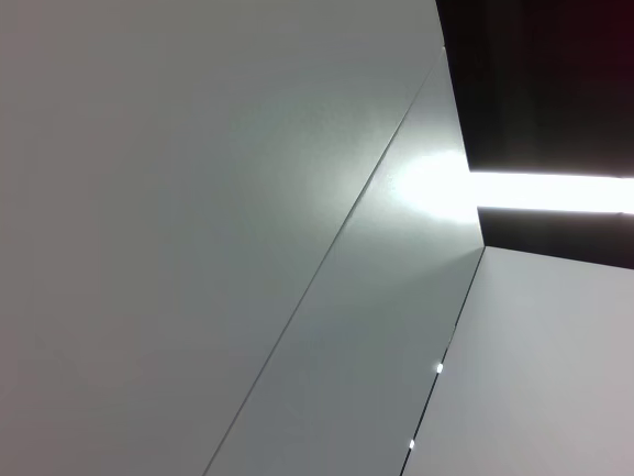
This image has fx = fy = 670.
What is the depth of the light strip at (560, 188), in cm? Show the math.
True size ≈ 14.5 cm
Edges: (559, 209), (561, 174)
Size in the image = sqrt((561 - 559)^2 + (209 - 174)^2) = 35 px
Distance = focal length * true size / size in the image = 670 * 14.5 / 35 = 277.6 cm
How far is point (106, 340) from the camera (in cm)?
44.8
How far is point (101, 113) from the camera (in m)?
0.43
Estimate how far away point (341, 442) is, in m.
0.74
